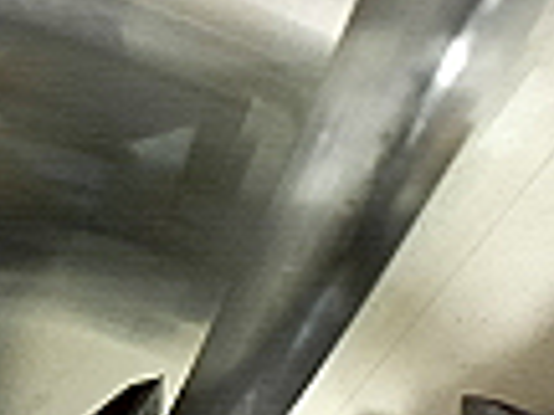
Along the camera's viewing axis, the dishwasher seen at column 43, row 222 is 185 millimeters out.
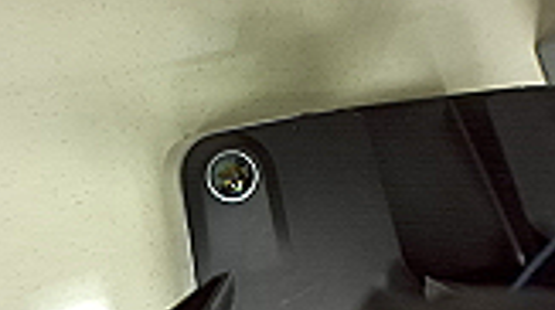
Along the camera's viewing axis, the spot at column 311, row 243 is 329 millimeters out.
